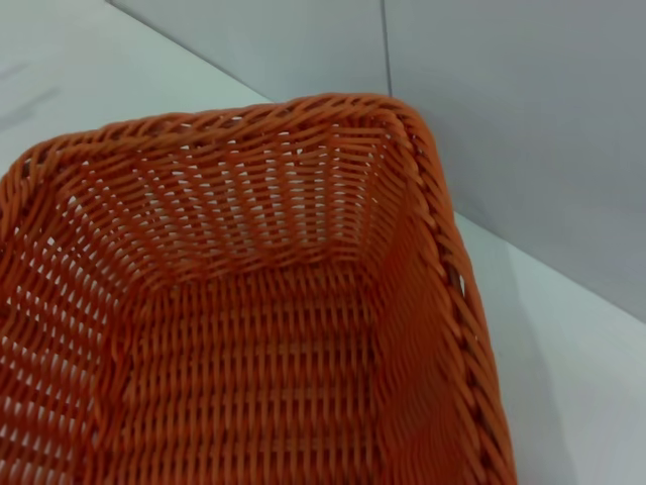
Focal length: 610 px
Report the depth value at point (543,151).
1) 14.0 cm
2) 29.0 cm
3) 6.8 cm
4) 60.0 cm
2
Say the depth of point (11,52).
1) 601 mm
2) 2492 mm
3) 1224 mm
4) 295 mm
1
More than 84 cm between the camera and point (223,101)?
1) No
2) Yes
1
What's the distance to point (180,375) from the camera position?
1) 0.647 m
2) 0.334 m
2
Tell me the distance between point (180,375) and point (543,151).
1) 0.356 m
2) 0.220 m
2
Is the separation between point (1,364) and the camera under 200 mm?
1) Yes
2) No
2
